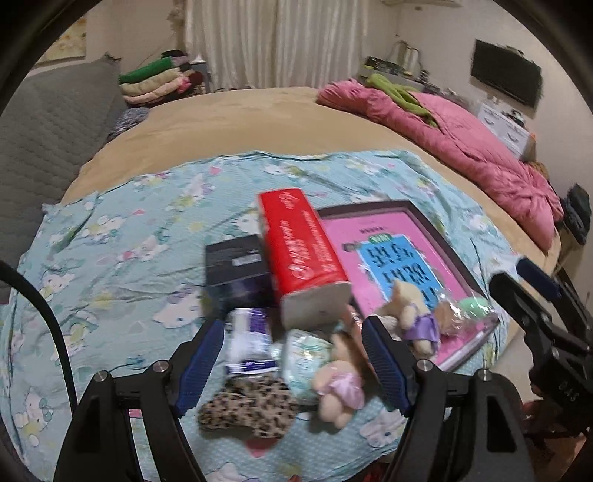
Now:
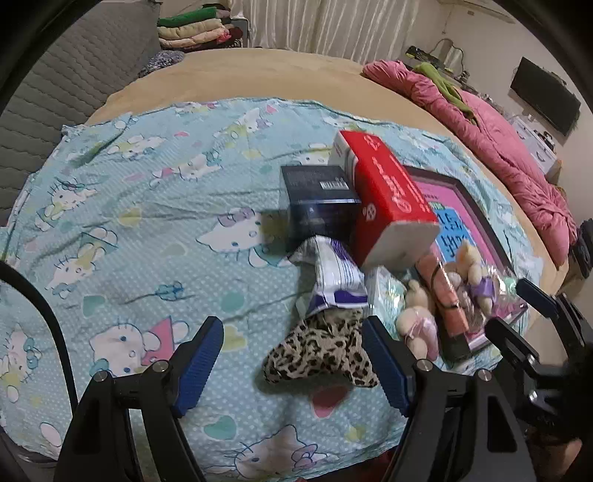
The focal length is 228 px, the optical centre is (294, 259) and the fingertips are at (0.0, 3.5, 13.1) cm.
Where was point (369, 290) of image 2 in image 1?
[283, 353]
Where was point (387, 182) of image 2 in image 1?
[290, 249]
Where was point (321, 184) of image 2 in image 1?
[235, 260]
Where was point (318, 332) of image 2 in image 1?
[229, 394]
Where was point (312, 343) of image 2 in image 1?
[223, 403]
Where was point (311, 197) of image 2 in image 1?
[224, 278]
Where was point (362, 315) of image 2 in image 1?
[270, 378]
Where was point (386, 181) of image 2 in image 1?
[289, 248]
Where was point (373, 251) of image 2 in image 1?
[284, 317]
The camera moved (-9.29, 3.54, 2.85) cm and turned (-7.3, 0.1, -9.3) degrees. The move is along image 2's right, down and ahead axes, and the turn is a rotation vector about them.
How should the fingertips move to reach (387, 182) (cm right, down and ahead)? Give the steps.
In image 1: (290, 249)
Lens distortion: too large to triangulate
Depth ≈ 20.6 cm
Right of the camera ≈ 9.3 cm
Down from the camera ≈ -7.7 cm
Offset = (right, down, depth) - fingertips = (9.3, -7.7, 20.6) - (0.0, 3.5, 13.1) = (9.3, -11.2, 7.5) cm
Between the fingers? no
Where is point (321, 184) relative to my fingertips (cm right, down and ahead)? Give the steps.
In image 1: (235, 260)
Lens distortion: small
With the camera's turn undone = (235, 260) rotated by (7.3, -0.1, 9.3) degrees = (237, 221)
Shift in x = 237 - 321 = -84 px
Pixels from centre = 237 - 294 = -57 px
Depth = (focal length · move right - pixels from centre · move ahead) / shift = (228 · (-9.29) - (-57) · 2.85) / (-84) = (-2118.12 - (-162.45)) / (-84) = -1955.67 / (-84) = 23.3 cm
Right of the camera ≈ 2.9 cm
Down from the camera ≈ -8.0 cm
Offset = (right, down, depth) - fingertips = (2.9, -8.0, 23.3) - (0.0, 3.5, 13.1) = (2.9, -11.5, 10.2) cm
Between the fingers? no
